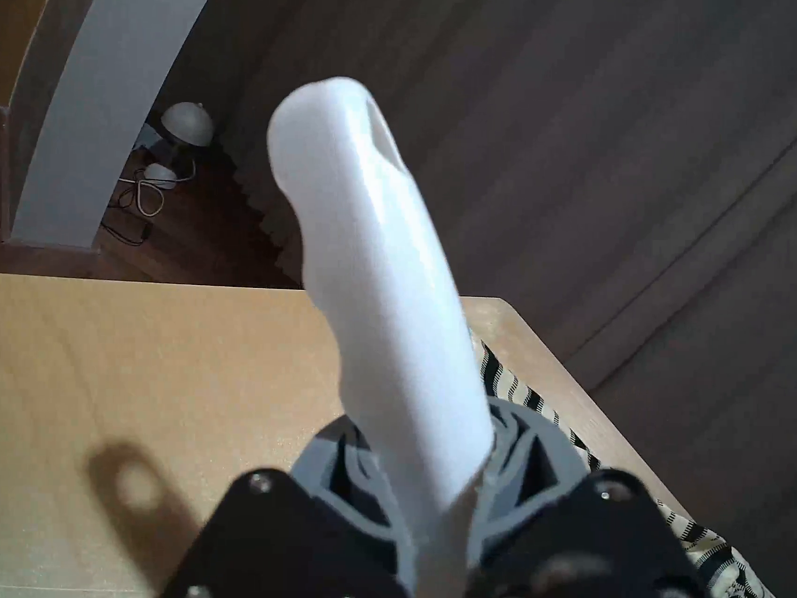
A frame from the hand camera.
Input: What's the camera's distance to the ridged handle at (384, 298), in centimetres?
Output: Its depth is about 9.0cm.
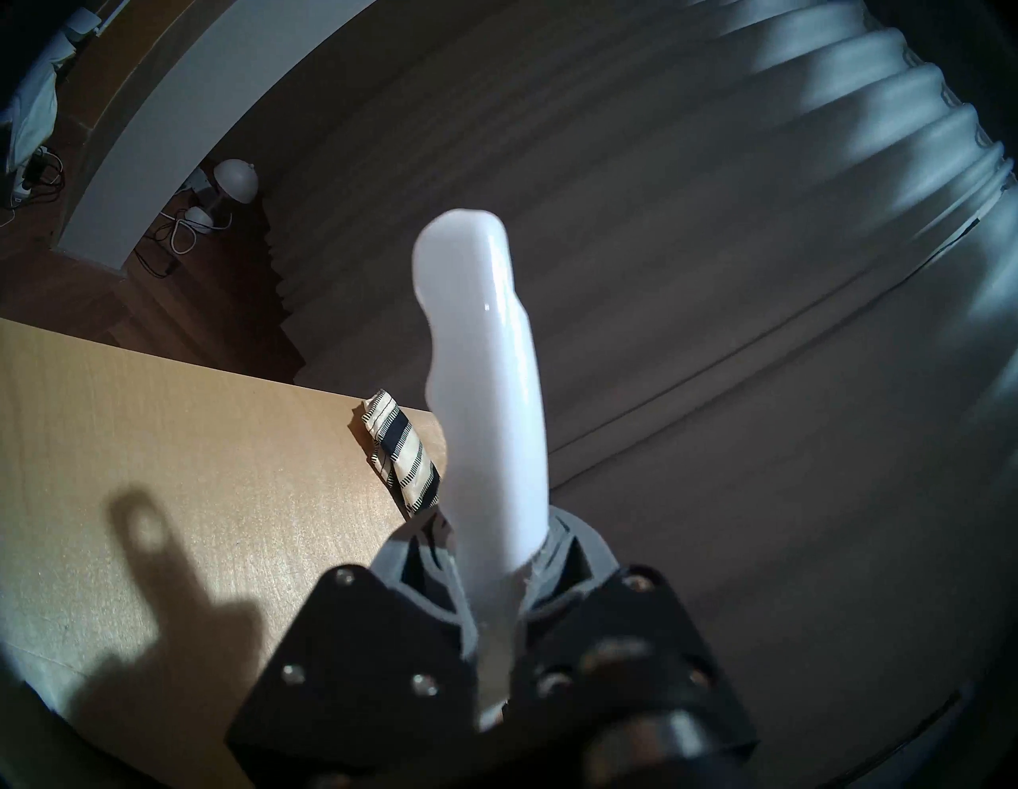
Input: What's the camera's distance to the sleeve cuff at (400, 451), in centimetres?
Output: Its depth is about 29.0cm.
